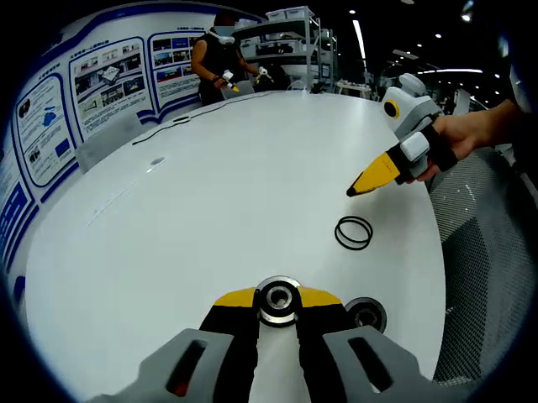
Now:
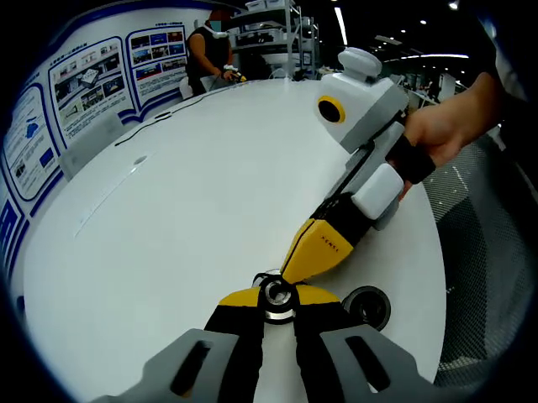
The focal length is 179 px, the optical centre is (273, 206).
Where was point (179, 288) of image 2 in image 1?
[185, 284]
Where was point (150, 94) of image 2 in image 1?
[170, 97]
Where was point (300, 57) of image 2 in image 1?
[319, 69]
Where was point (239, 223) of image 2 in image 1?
[249, 229]
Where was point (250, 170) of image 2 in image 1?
[263, 178]
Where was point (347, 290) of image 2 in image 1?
[347, 299]
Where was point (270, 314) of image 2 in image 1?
[270, 317]
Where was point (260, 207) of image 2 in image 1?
[269, 215]
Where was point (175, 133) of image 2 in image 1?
[193, 137]
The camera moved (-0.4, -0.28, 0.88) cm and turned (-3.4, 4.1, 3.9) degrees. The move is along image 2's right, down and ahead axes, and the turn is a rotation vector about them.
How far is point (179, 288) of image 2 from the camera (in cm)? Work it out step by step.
Same point in image 1: (185, 284)
Lens distortion: too large to triangulate
Estimated depth ≈ 14.1 cm
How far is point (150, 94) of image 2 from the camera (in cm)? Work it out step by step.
Same point in image 1: (170, 97)
Lens distortion: too large to triangulate
Estimated depth ≈ 150.1 cm
